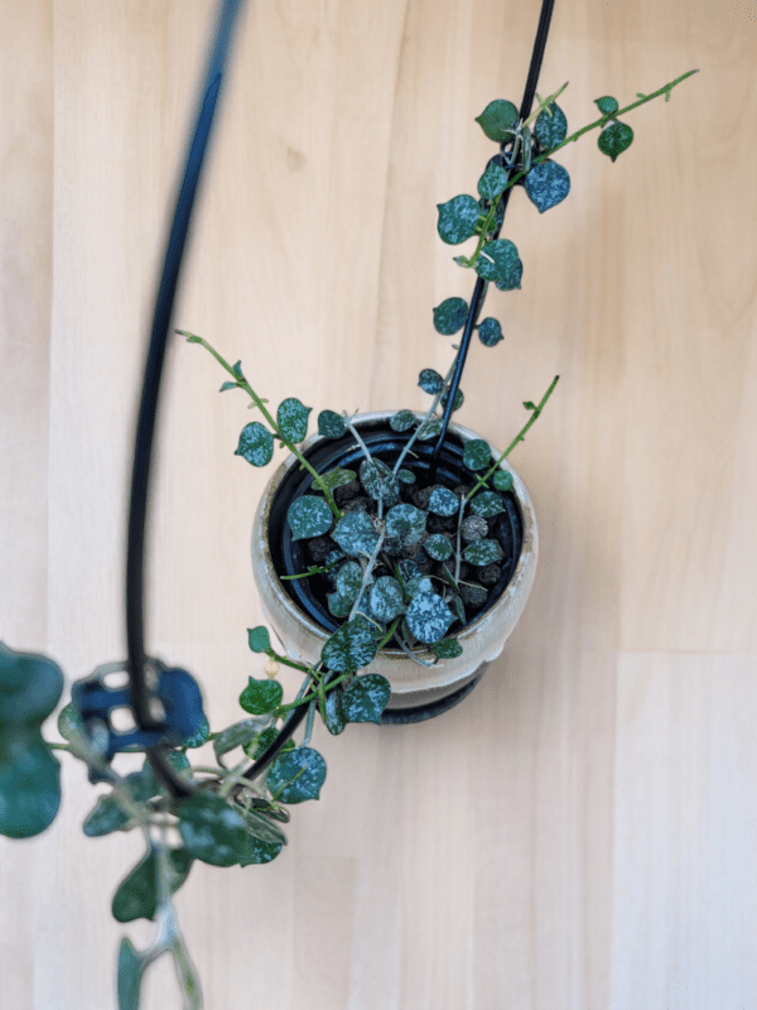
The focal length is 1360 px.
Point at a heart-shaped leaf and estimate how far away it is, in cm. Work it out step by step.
Location: (212, 830)
Edge pixels: (187, 798), (237, 861)
Size in the image = √((237 - 187)² + (861 - 798)²) = 80 px
Physical size ≈ 1.9 cm
Distance = focal length · physical size / size in the image = 1360 · 1.9 / 80 = 32.3 cm
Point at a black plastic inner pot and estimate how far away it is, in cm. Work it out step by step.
Location: (352, 461)
Edge pixels: (269, 527), (509, 491)
Size in the image = √((509 - 269)² + (527 - 491)²) = 243 px
Physical size ≈ 9.0 cm
Distance = focal length · physical size / size in the image = 1360 · 9.0 / 243 = 50.4 cm
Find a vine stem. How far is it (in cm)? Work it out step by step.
Location: (268, 418)
Edge pixels: (184, 330), (341, 516)
Size in the image = √((341 - 184)² + (516 - 330)²) = 243 px
Physical size ≈ 8.4 cm
Distance = focal length · physical size / size in the image = 1360 · 8.4 / 243 = 47.0 cm
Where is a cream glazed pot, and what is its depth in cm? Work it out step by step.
Location: (391, 663)
Edge pixels: (258, 509), (497, 655)
Size in the image = √((497 - 258)² + (655 - 509)²) = 280 px
Physical size ≈ 10.0 cm
Distance = focal length · physical size / size in the image = 1360 · 10.0 / 280 = 48.6 cm
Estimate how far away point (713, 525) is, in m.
0.618
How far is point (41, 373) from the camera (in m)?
0.624
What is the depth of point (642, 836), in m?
0.603
